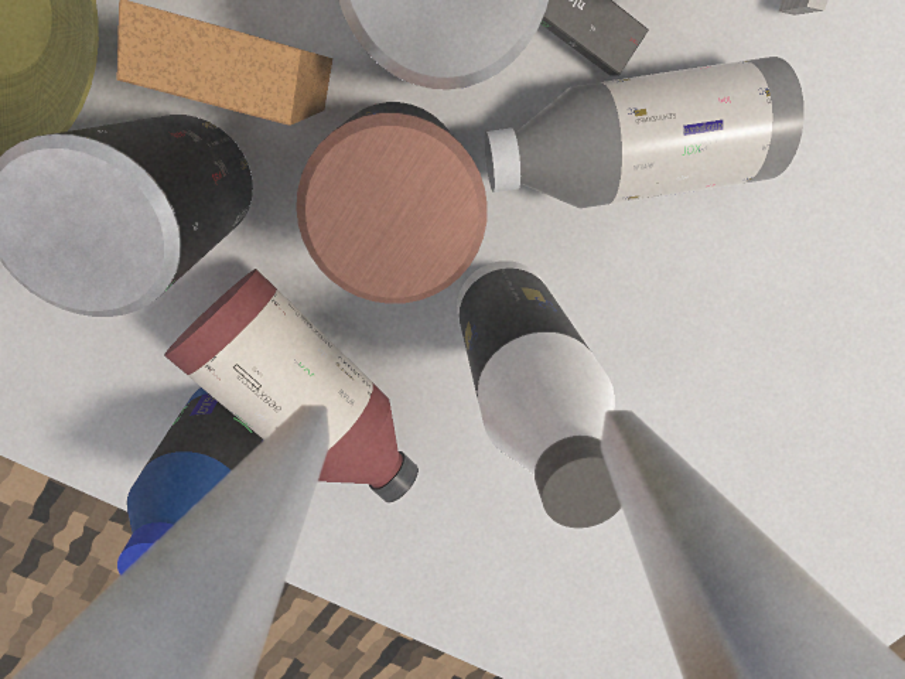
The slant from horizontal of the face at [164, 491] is 61 degrees.
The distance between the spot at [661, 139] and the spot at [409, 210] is 12.9 cm.
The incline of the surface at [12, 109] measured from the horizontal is 49 degrees.
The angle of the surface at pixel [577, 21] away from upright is 90 degrees.
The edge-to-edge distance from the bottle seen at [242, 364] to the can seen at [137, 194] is 2.3 cm.
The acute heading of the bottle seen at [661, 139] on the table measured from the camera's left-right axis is 8 degrees.
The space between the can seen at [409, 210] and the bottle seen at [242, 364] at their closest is 5.0 cm.
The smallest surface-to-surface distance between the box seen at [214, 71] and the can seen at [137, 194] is 1.9 cm.
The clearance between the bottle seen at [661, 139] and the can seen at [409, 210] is 1.2 cm.
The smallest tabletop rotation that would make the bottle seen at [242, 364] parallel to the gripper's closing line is 50 degrees.
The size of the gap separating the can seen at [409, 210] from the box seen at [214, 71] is 1.2 cm.
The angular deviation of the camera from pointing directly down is 25 degrees.
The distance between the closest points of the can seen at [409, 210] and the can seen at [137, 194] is 4.0 cm.
